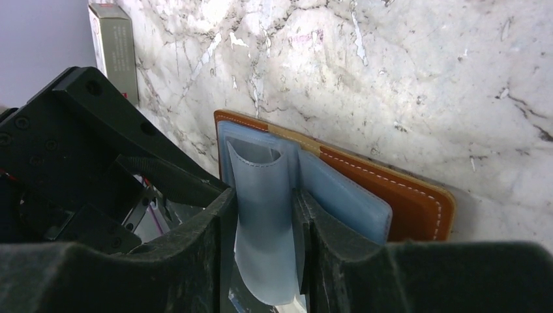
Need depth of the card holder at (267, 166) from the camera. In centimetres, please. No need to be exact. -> 13 cm
